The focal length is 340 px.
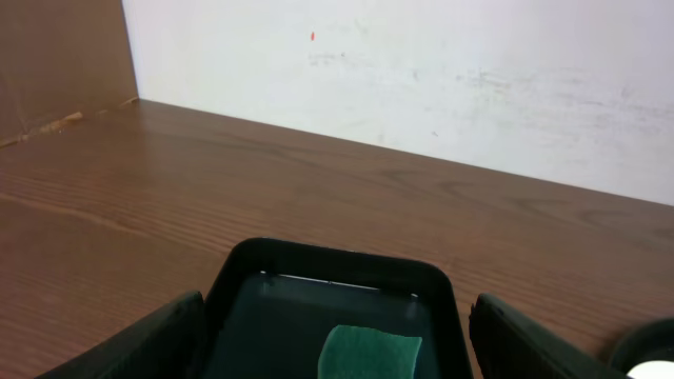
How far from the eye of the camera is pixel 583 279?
0.37 meters

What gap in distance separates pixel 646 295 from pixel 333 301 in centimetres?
34.1

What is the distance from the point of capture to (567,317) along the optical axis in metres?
0.32

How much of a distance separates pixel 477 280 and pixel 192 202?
33.3 centimetres

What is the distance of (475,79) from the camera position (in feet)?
1.72

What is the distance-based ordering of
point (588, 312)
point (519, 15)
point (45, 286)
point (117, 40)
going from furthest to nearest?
point (117, 40)
point (519, 15)
point (588, 312)
point (45, 286)

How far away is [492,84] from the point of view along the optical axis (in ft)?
1.72

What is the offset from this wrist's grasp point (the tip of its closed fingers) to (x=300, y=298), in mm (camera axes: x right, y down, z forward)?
(-33, 62, 206)

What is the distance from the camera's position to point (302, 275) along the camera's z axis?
319mm

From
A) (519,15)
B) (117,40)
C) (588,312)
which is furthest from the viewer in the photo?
(117,40)

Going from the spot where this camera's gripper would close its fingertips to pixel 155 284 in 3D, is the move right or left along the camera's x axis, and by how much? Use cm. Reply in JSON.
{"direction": "left", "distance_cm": 16.0}

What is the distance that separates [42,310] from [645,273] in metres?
0.61

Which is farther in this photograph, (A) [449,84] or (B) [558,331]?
(A) [449,84]

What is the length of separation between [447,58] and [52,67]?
60.1 cm

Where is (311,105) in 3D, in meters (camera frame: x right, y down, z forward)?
(-0.050, -0.150, 0.611)

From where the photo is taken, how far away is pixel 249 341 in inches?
10.22

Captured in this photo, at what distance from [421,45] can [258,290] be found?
1.396 feet

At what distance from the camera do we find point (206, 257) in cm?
33.5

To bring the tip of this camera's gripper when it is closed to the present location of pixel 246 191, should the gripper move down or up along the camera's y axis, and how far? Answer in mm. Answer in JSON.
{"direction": "up", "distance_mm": 32}

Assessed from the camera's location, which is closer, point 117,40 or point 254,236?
point 254,236

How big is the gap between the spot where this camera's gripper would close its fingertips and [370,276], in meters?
0.23

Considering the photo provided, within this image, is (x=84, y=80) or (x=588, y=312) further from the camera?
(x=84, y=80)

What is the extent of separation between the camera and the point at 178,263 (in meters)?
0.32

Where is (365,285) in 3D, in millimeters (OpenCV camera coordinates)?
(25, 89, 319)

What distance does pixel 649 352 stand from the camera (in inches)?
11.29

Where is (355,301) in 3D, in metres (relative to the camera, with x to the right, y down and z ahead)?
(0.015, 0.100, 0.305)

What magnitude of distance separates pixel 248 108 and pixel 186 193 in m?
0.27
